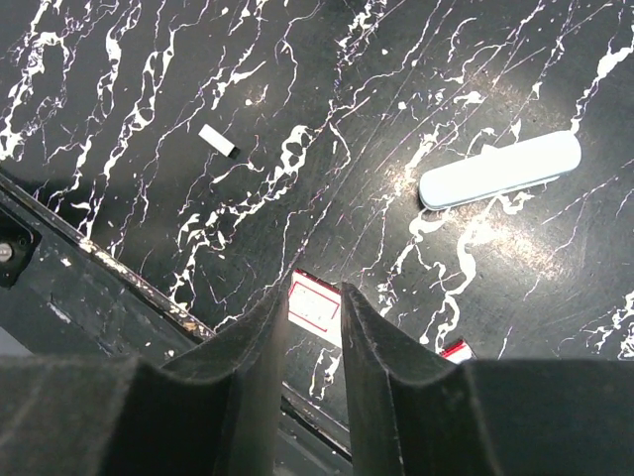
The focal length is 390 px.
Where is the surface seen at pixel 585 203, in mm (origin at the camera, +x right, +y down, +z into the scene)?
(204, -29, 291)

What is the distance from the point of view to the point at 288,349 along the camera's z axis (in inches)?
13.45

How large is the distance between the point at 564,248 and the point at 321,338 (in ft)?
0.67

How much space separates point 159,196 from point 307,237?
0.15 metres

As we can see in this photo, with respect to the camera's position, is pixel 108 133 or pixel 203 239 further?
pixel 108 133

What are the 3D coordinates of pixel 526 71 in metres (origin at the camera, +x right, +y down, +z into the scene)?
(0.164, -0.133, 0.301)

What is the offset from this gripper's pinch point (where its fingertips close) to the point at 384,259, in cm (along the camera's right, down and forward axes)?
(5.8, -0.5, 17.5)

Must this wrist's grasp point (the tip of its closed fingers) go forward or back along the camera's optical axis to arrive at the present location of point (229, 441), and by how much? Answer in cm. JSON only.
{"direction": "back", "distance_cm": 9.1}

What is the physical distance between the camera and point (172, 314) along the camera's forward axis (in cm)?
36.9

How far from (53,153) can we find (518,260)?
1.485ft

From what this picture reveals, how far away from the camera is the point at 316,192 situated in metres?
0.34

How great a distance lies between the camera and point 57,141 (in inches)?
15.60

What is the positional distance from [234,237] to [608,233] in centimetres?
30.1

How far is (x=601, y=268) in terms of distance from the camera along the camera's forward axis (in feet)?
0.95

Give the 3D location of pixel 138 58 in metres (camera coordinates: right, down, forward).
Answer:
(-0.175, -0.180, 0.376)

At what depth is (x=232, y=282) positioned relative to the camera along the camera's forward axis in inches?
13.92

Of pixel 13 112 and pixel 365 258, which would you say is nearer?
pixel 365 258

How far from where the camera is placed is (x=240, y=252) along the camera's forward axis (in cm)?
35.2

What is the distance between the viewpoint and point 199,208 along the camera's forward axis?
361 millimetres

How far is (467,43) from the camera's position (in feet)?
1.02

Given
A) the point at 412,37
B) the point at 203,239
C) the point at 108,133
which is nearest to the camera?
the point at 412,37

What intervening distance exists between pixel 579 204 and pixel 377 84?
0.18 m

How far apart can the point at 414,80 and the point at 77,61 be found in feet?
1.10

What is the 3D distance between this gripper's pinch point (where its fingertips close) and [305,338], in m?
0.20

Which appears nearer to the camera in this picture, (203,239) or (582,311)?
(582,311)

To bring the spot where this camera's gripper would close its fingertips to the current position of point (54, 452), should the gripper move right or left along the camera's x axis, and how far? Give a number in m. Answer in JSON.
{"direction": "left", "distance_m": 0.018}

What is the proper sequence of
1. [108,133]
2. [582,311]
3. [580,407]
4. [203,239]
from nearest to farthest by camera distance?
[580,407] < [582,311] < [203,239] < [108,133]
